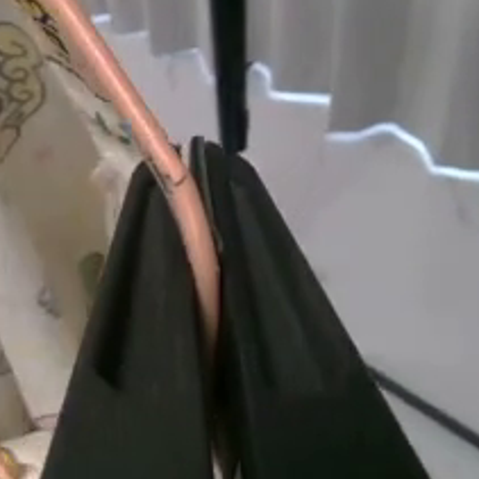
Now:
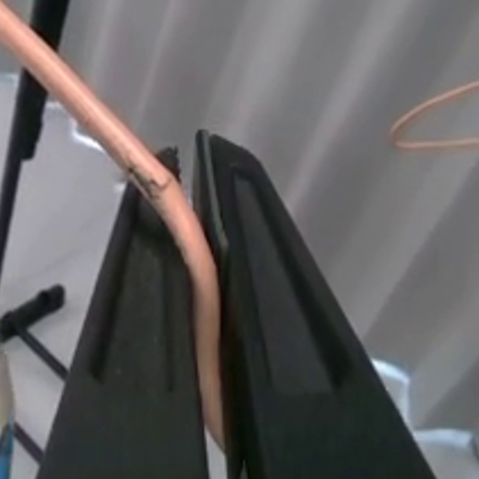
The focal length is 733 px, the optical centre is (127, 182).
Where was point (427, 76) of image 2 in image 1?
out of view
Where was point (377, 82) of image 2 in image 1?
out of view
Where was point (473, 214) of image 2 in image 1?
out of view
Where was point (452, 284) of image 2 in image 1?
out of view
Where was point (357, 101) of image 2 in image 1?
out of view
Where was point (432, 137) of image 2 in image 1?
out of view
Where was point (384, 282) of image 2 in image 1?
out of view
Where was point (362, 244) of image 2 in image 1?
out of view
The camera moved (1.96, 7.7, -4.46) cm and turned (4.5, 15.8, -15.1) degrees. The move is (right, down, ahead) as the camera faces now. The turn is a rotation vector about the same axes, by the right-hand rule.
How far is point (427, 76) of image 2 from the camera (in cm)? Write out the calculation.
Match in image 1: out of view, so can't triangulate
Depth by eye ≈ 123.0 cm
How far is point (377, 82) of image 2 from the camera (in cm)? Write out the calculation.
Match in image 1: out of view, so can't triangulate
Depth by eye ≈ 128.9 cm
